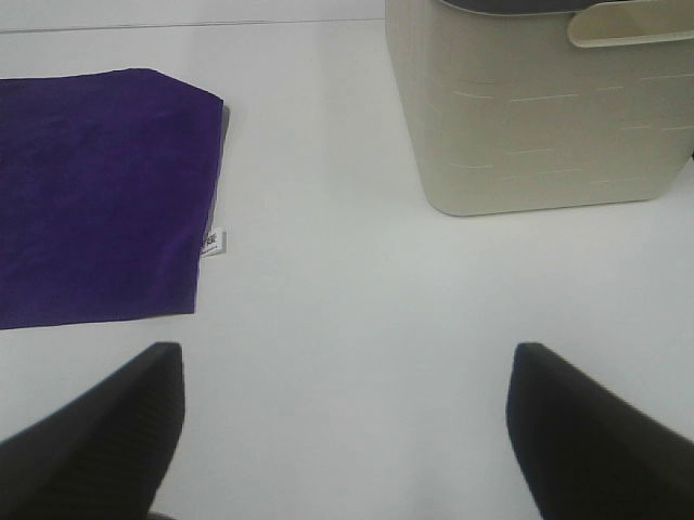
Is the distance from the camera to the tag near (215, 242) smaller than the distance from the camera to point (470, 469)? True or false? False
Could you work out the distance between the tag near (215, 242) and point (168, 413), in centimetres? Number only. 35.8
What's the distance between point (174, 144) and point (579, 416), in centimetres? Number only. 48.0
Can you measure point (447, 33) to point (176, 336), in centimetres? Number only. 28.2
